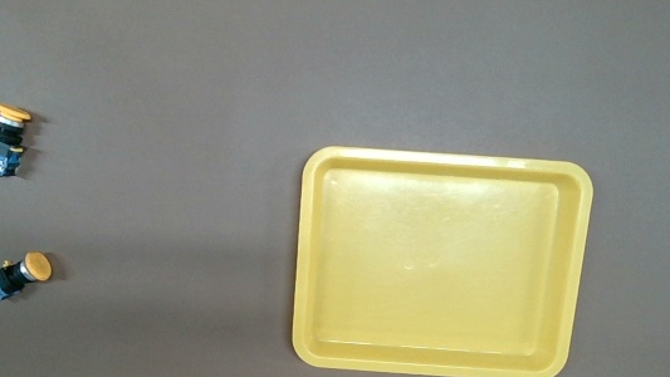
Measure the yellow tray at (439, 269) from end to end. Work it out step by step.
True size ~ 33.6 cm
Edge pixels: (299, 255), (580, 273)
Apparent size = sqrt((580 - 299)**2 + (273 - 255)**2) = 282 px
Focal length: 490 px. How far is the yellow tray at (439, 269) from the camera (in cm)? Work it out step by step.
Depth = focal length * true size / apparent size = 490 * 33.6 / 282 = 58.4 cm
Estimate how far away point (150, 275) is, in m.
0.612
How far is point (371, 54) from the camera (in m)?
0.563
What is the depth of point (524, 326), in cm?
60.6
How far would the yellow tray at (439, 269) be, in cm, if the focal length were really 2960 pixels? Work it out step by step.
Depth = focal length * true size / apparent size = 2960 * 33.6 / 282 = 352.7 cm
